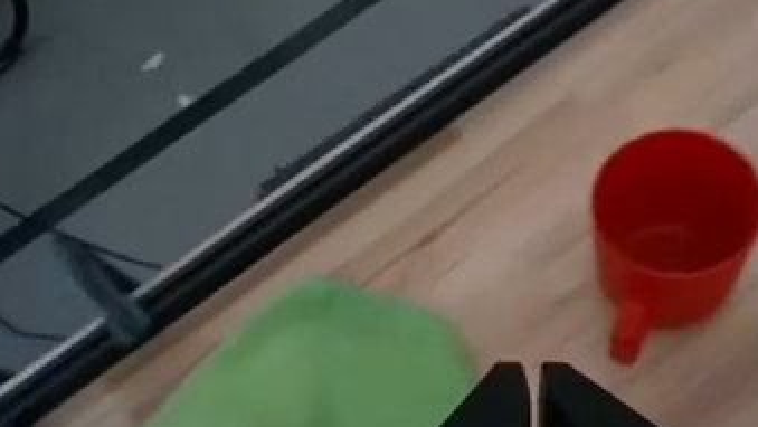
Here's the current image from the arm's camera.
[request] how far left-right is the red mug relative to the hand
[centimetres]
[reply] 11.4 right
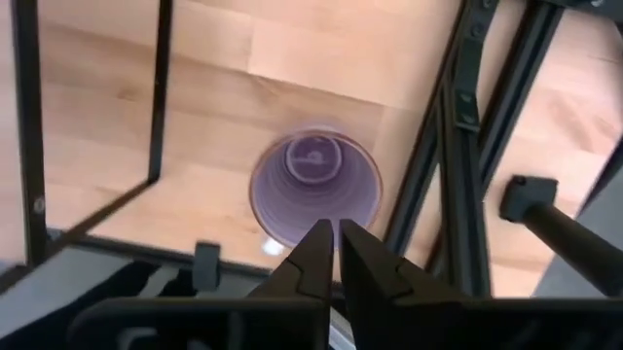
[request] how far left-right is the black frame rail @ (458,194) relative to the hand
[centimetres]
[reply] 8.5 right
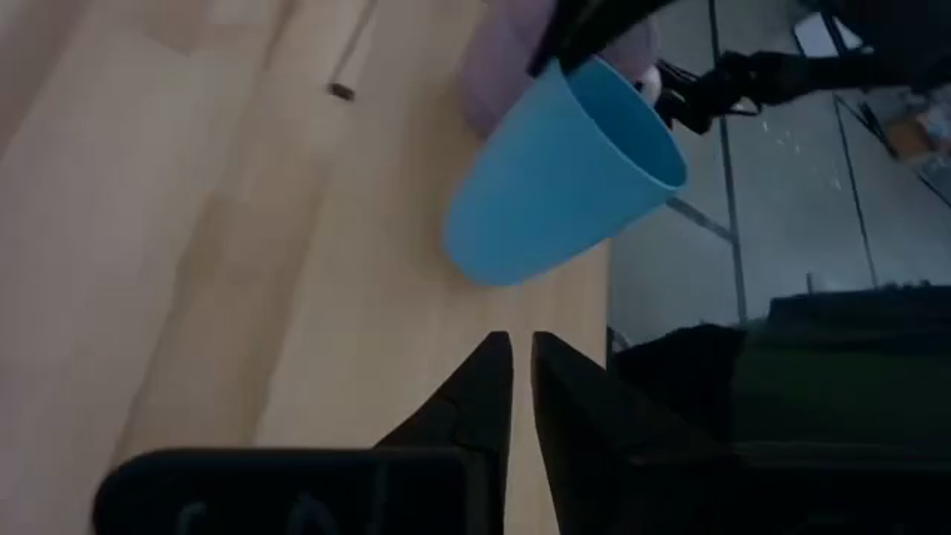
[request] how far left-right is the cup relative to the hand
[centimetres]
[reply] 2.2 right
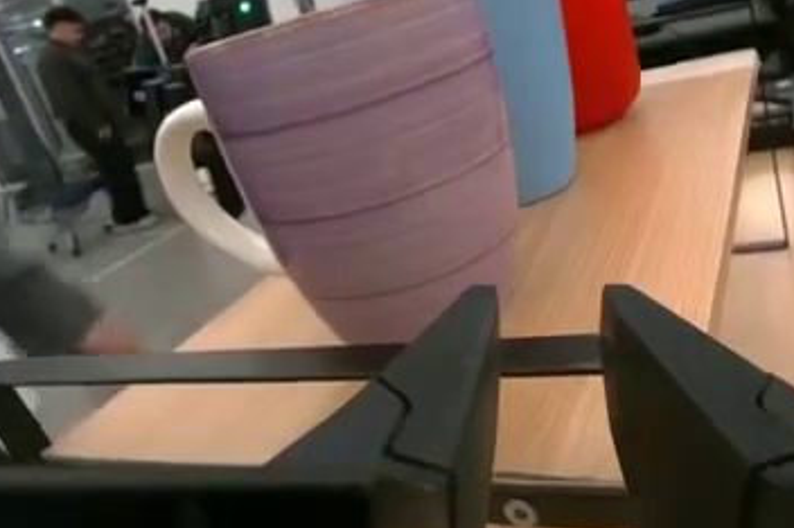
[request] how far left-right is the purple mug relative to the hand
[centimetres]
[reply] 4.1 left
